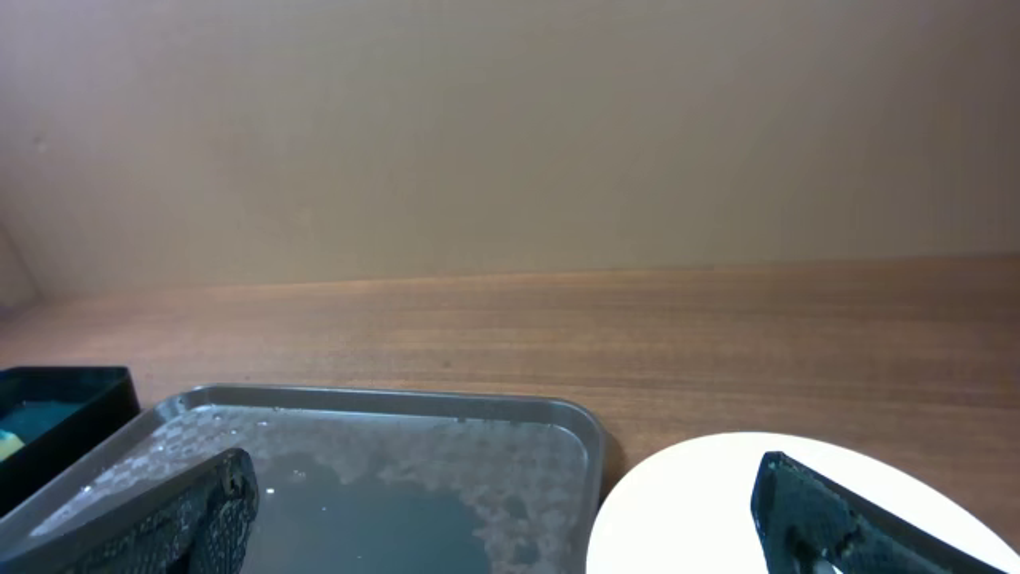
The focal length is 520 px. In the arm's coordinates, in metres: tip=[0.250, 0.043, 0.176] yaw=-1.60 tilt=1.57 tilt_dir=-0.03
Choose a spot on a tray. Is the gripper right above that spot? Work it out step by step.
Tray: pixel (419, 480)
Where the gripper would land: below the picture
Offset right in the picture ≈ -0.086 m
Offset up in the picture ≈ 0.189 m
Picture right, in the arm's axes = (cos(yaw), sin(yaw)) = (cos(-1.60), sin(-1.60)) = (-0.029, -1.000)
Picture up, in the arm's axes = (-sin(yaw), cos(yaw)) = (1.000, -0.029)
Move = offset right × picture right + offset up × picture up = -0.086 × (-0.029, -1.000) + 0.189 × (1.000, -0.029) = (0.191, 0.081) m
Goal = tip + move = (0.250, 0.043) + (0.191, 0.081) = (0.441, 0.124) m
Length of the move = √(0.191² + 0.081²) = 0.207 m
Lined up (within 0.02 m)? 0.207 ≥ 0.02, so no
